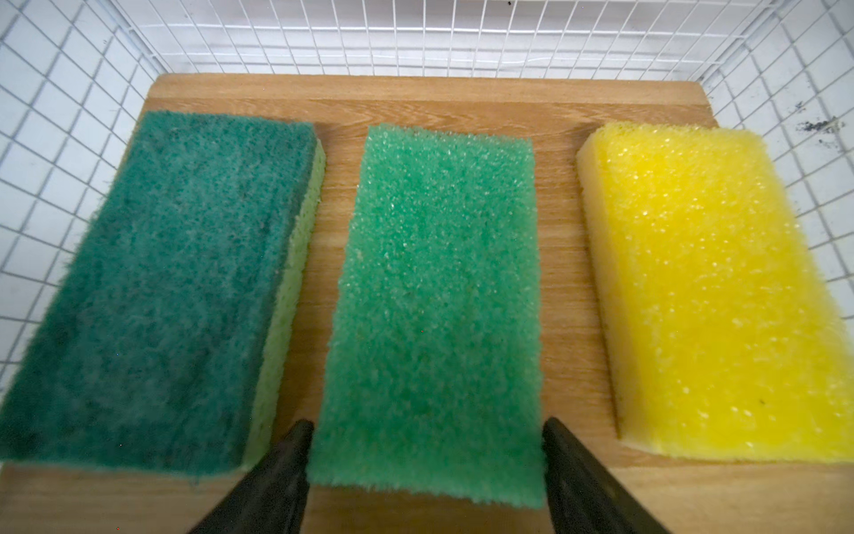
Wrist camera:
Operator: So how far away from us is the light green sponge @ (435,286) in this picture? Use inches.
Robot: 4.0 in
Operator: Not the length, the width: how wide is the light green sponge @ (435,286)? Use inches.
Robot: 2.6 in
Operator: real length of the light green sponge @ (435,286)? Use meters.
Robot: 0.115 m
